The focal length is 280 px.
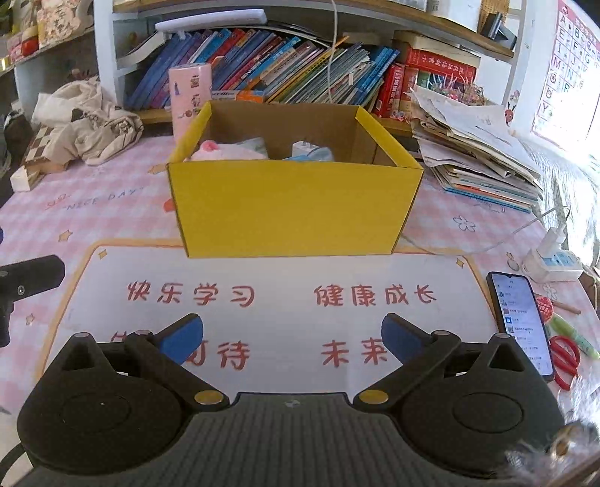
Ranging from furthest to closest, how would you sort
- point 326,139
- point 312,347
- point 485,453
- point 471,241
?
point 326,139
point 471,241
point 312,347
point 485,453

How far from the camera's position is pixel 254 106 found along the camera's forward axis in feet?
1.240

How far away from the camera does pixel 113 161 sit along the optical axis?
0.464m

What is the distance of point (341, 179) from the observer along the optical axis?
0.802ft

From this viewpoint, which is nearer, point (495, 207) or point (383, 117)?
point (495, 207)

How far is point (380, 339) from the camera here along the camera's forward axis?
0.246 metres

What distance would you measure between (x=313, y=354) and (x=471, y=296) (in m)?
0.210

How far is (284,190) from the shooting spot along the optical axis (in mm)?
248

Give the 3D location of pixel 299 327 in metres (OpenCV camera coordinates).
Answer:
(0.008, 0.071, 0.251)

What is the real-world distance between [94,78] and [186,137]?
53.3cm

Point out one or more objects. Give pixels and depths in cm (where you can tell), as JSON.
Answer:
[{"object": "green pen-like stick", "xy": [573, 333]}, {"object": "open yellow cardboard box", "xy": [296, 202], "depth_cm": 25.9}, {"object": "lit screen", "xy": [521, 318], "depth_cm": 24.9}]

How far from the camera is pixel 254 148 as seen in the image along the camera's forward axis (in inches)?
14.66

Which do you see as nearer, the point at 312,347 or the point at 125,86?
the point at 312,347

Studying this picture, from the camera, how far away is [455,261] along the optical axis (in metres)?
0.328

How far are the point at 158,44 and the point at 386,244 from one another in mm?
606

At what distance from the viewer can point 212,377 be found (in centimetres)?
21.0

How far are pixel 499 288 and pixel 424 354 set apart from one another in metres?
0.310

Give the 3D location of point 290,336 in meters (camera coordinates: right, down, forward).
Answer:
(0.000, 0.077, 0.244)
